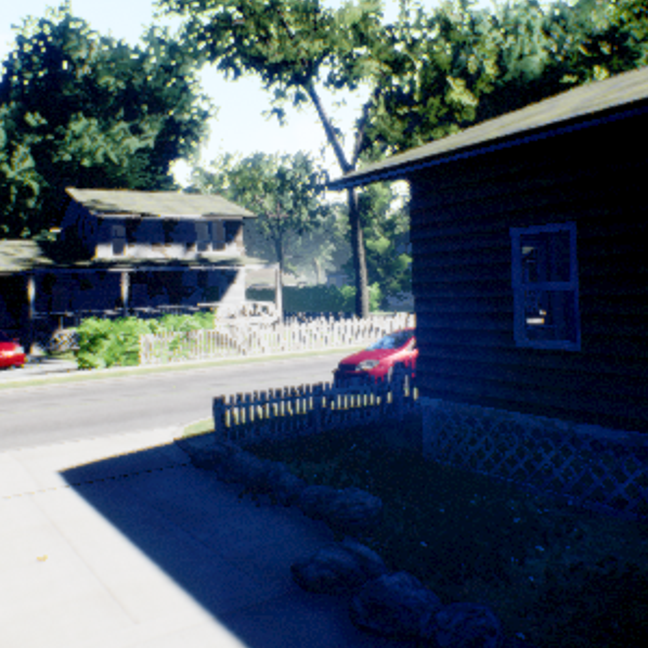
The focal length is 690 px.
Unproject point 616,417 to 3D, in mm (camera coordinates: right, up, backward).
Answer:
(3435, -1070, -8191)

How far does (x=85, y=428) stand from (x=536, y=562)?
10.9 meters

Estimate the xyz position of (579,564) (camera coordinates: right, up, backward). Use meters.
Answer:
(2.55, -2.37, -7.04)

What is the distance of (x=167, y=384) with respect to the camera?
2197cm

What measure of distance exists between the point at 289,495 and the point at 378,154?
66.1 metres

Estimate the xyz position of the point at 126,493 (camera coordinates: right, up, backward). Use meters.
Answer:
(-2.86, -2.43, -10.25)

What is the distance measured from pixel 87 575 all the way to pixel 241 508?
2411 mm

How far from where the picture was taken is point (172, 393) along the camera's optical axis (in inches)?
788

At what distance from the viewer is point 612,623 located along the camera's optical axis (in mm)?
5902

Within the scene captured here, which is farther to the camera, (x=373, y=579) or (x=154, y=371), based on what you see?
(x=154, y=371)

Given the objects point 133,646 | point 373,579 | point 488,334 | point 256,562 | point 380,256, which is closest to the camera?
point 133,646

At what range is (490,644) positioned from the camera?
4.97 m

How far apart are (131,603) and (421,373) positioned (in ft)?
19.2

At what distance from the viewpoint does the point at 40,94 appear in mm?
64303

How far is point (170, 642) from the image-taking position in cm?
589

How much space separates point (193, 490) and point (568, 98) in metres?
8.44

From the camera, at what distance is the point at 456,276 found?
10.2 meters

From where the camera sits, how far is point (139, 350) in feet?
92.8

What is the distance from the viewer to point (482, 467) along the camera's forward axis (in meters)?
10.2

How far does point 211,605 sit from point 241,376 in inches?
667

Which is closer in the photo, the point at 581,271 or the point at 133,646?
the point at 133,646

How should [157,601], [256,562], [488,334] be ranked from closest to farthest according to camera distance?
[157,601]
[256,562]
[488,334]
